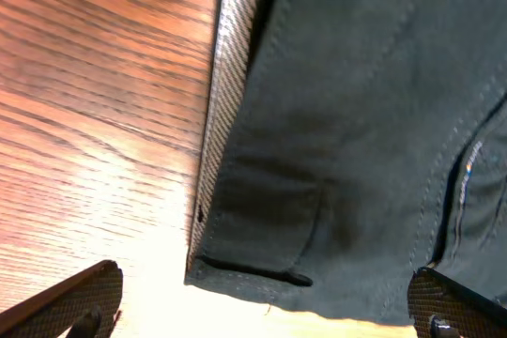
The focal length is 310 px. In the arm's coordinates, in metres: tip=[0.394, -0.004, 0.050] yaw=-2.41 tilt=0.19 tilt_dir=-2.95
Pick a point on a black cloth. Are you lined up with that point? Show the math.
Black cloth: pixel (392, 172)
Going straight down, the gripper lands at: (245, 175)
Error right in the image ≈ 0.078 m
Error up in the image ≈ -0.006 m
Image right, in the arm's axes = (cos(yaw), sin(yaw)) = (cos(-2.41), sin(-2.41)) = (-0.744, -0.668)
Image up, in the arm's axes = (-sin(yaw), cos(yaw)) = (0.668, -0.744)
Move = error right × image right + error up × image up = 0.078 × (-0.744, -0.668) + (-0.006) × (0.668, -0.744) = (-0.062, -0.048) m
Target = tip + move = (0.394, -0.004) + (-0.062, -0.048) = (0.332, -0.052) m
Length of the move = √((-0.062)² + (-0.048)²) = 0.078 m
Lined up (within 0.02 m)? 0.078 ≥ 0.02, so no
